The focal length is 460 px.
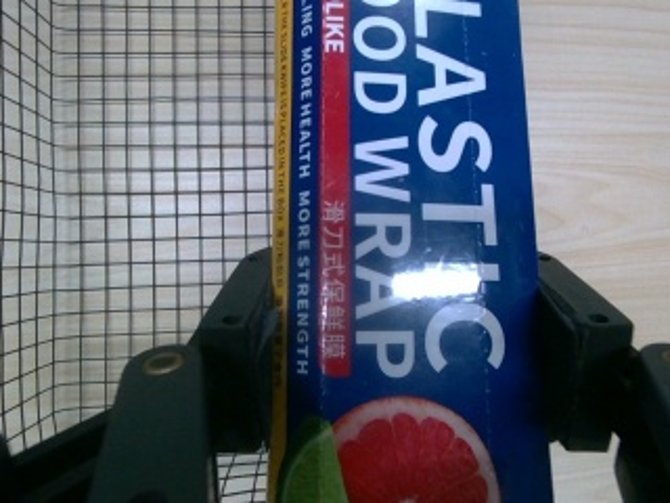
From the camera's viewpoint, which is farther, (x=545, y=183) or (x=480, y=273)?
(x=545, y=183)

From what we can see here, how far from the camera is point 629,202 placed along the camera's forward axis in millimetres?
271

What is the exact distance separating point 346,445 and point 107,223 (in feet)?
0.749

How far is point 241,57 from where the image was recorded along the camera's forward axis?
0.258 meters

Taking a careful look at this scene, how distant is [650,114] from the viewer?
272 millimetres

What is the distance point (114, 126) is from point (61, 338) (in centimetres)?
11.9

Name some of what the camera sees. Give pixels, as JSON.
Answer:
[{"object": "black wire basket", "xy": [105, 210]}]

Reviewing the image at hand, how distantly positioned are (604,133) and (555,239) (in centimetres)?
7.3

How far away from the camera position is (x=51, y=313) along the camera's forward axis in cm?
25.2

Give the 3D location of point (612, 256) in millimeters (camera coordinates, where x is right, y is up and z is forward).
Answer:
(170, -3, 270)

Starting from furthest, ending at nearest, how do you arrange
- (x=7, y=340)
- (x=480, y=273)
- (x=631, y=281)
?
1. (x=631, y=281)
2. (x=7, y=340)
3. (x=480, y=273)

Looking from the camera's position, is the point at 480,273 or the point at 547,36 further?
the point at 547,36

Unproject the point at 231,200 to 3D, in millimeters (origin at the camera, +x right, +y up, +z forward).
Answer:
(-58, 29, 258)

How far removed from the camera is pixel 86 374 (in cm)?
25.3

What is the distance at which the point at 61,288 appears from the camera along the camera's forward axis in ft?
0.827

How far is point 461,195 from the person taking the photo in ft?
0.260

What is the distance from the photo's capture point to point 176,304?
25.6 cm

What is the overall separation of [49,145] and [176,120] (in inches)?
2.72
